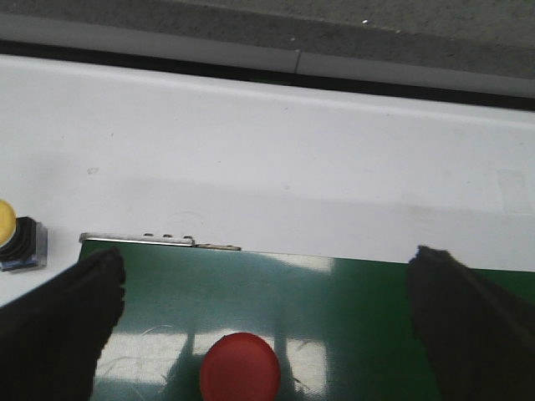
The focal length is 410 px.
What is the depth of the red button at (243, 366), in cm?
18.6
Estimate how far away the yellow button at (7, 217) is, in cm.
27.0
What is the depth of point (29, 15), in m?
0.367
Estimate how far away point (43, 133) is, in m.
0.381
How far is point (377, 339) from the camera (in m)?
0.271
